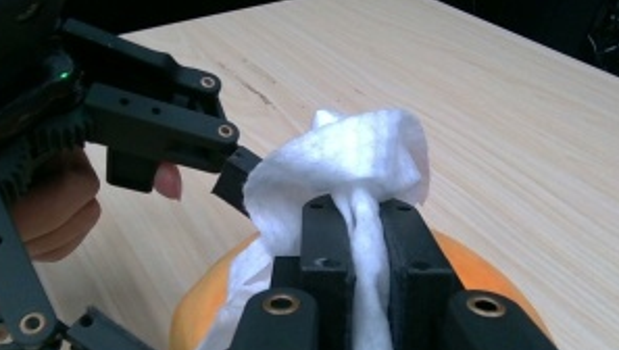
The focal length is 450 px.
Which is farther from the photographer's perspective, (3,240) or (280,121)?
(280,121)

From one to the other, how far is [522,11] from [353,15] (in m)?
1.097

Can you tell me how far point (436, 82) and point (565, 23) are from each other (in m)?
1.219

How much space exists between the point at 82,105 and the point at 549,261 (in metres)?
0.264

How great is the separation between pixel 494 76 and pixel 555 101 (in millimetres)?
63

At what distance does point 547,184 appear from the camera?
1.084ft

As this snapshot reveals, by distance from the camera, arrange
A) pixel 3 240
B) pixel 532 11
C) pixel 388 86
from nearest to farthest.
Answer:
1. pixel 3 240
2. pixel 388 86
3. pixel 532 11

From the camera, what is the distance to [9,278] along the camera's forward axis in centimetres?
11.5

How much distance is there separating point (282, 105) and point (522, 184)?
202 millimetres

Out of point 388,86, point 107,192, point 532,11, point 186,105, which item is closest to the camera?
point 186,105

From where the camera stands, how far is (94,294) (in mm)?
239

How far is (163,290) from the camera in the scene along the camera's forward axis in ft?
0.800

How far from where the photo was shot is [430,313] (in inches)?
2.87

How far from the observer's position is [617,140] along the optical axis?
381 millimetres

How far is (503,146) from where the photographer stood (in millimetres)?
365

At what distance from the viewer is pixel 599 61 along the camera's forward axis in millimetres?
1505

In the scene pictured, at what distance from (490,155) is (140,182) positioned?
0.881ft

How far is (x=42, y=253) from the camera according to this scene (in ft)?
0.599

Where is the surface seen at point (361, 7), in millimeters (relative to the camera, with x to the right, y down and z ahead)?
(67, -214, 590)

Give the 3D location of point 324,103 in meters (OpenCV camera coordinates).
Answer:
(0.013, -0.063, 0.402)

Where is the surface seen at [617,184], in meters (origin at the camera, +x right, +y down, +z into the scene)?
(0.230, 0.007, 0.335)

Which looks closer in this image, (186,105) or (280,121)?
(186,105)

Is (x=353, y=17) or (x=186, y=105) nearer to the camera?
(x=186, y=105)
